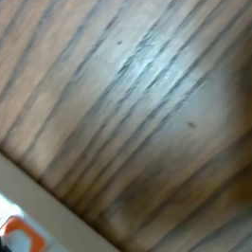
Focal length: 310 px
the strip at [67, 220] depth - 11.6cm
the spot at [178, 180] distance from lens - 10.9cm
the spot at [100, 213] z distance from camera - 12.0cm
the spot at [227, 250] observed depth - 10.9cm
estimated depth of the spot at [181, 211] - 11.1cm
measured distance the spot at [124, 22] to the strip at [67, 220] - 7.4cm
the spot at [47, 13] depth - 10.9cm
